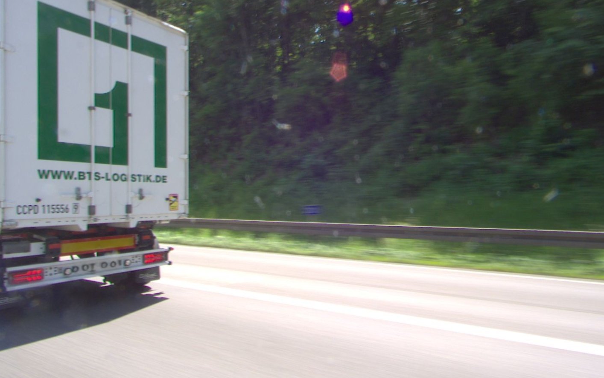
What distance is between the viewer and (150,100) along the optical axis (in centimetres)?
559

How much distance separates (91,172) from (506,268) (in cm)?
737

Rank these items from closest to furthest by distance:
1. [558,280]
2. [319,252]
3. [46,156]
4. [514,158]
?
[46,156]
[558,280]
[319,252]
[514,158]

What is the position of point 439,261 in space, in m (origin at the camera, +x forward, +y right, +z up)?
(8.96, 2.99, -1.51)

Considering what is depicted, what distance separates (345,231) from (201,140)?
5359mm

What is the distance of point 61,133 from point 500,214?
1078 centimetres

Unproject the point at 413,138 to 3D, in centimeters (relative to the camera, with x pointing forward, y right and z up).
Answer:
(1845, 497, 217)

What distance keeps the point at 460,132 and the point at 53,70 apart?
634 inches

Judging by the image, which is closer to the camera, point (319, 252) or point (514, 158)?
point (319, 252)

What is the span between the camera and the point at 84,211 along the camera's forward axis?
4861 millimetres

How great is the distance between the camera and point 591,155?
1201 cm

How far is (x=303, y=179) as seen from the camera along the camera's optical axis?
1839cm

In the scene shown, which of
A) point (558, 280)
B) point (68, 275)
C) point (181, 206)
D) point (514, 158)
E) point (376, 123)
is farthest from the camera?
point (376, 123)

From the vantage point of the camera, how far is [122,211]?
528cm

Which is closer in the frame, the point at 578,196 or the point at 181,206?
the point at 181,206

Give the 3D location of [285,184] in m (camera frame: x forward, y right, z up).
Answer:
(17.89, -0.68, 0.17)

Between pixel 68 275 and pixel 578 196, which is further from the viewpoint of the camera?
pixel 578 196

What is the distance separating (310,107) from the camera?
20.9 meters

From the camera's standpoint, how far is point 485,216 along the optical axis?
11642 millimetres

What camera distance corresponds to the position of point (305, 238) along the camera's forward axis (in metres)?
12.8

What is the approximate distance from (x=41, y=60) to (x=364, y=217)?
10.4m

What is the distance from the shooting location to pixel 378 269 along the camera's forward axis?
8481mm

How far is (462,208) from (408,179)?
2700 mm
